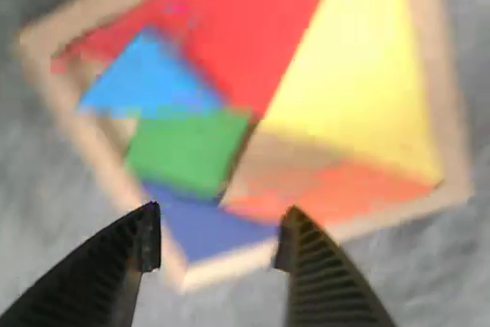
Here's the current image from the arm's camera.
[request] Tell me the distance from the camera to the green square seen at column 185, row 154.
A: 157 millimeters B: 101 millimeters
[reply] A
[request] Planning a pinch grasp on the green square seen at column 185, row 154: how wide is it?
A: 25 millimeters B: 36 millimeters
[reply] B
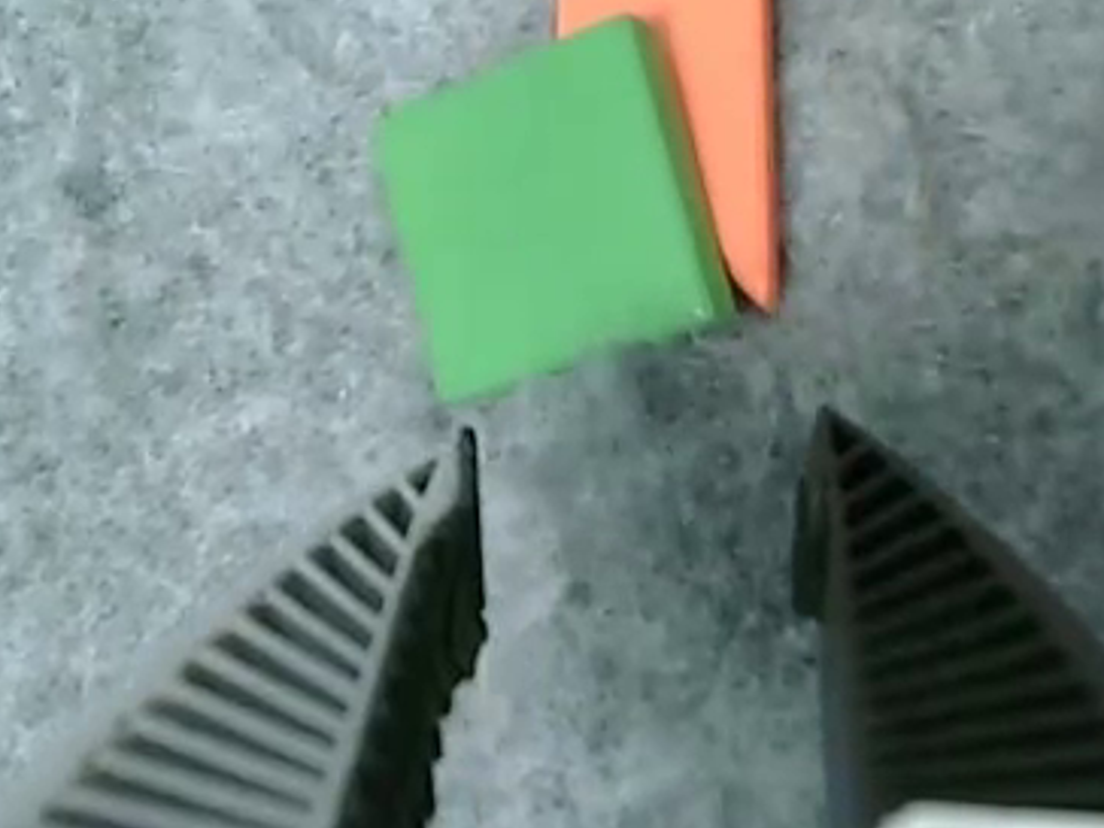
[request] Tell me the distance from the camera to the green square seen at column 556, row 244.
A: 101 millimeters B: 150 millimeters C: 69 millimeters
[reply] B
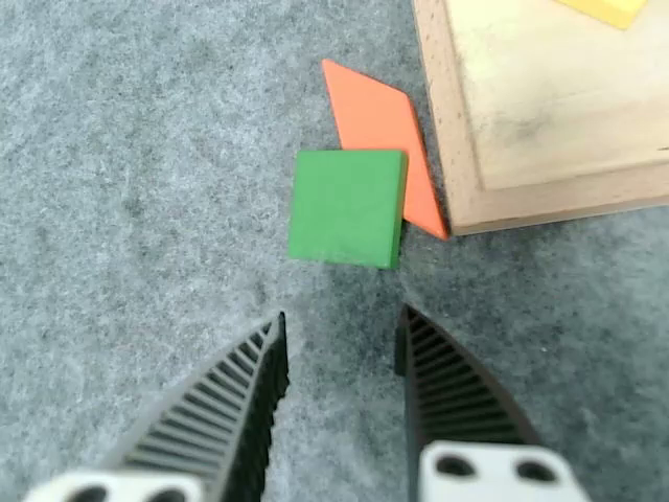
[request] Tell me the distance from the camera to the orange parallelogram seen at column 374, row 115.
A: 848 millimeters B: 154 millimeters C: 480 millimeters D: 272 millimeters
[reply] B
